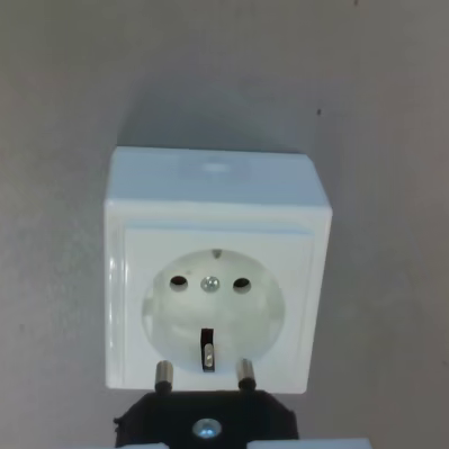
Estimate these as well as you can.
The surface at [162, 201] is 43 mm above the table.
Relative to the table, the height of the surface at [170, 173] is 23 mm.
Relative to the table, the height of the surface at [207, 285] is 32 mm.
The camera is 213 mm above the table.
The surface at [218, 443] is 125 mm above the table.
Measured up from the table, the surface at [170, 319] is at 36 mm.
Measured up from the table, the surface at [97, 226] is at 0 mm.
